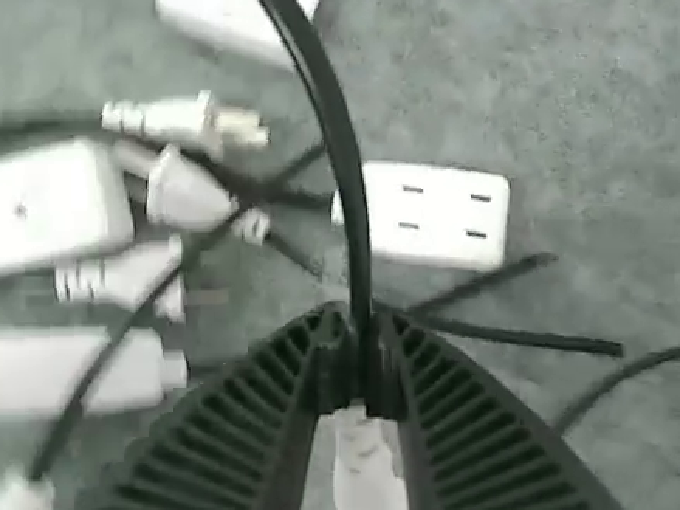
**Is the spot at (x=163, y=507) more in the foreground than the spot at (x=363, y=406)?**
yep

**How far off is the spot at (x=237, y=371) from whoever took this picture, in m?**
0.110

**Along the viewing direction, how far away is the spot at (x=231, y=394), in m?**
0.108

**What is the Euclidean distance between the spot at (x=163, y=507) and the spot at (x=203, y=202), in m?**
0.150

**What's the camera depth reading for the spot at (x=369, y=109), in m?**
0.246

